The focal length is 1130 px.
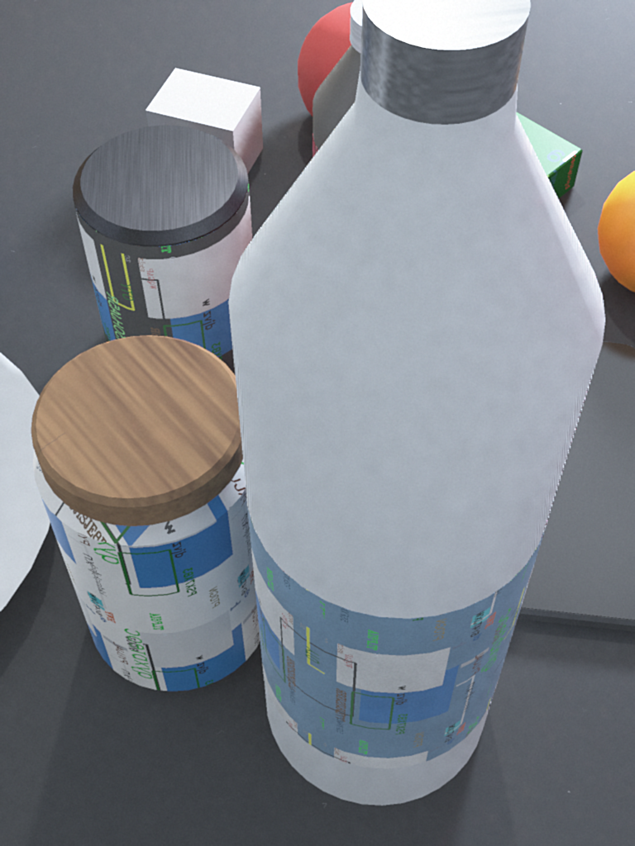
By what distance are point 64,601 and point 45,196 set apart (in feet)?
0.837

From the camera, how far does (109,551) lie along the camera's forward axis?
36.0cm

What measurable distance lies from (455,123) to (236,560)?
219 millimetres

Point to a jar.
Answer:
[151,507]

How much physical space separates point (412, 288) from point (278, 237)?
0.037 m

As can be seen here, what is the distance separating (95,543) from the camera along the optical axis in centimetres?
35.8

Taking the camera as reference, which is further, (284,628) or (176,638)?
(176,638)

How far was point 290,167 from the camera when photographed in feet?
2.101

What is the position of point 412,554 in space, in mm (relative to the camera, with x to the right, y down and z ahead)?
(23, 32, 273)

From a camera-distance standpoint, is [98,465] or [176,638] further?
[176,638]

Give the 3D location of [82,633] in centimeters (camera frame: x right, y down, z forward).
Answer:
(-9.8, 8.7, 46.8)

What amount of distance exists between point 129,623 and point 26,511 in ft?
0.341

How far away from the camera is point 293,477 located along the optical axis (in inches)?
10.47

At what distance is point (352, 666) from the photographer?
33.0cm

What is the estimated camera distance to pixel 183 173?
0.473 metres

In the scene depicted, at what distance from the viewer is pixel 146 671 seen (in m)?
0.433

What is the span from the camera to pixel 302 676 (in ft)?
1.164

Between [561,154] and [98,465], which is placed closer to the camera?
[98,465]
